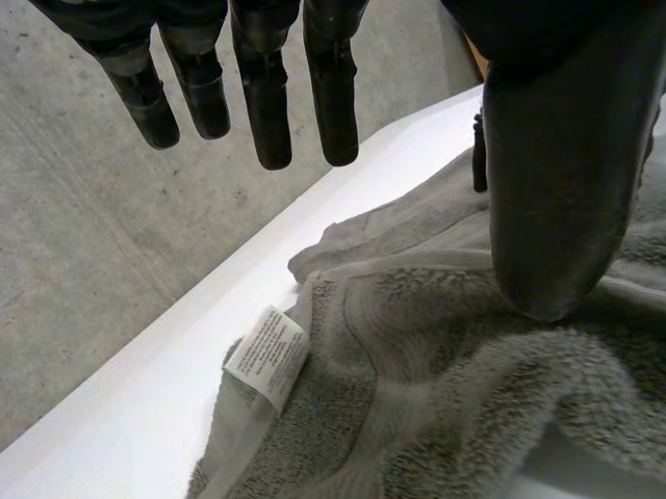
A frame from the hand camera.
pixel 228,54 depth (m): 0.757
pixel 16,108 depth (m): 0.546
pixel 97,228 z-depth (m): 0.596
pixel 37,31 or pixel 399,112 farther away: pixel 399,112
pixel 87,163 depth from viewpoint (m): 0.595
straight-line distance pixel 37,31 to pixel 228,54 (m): 0.295
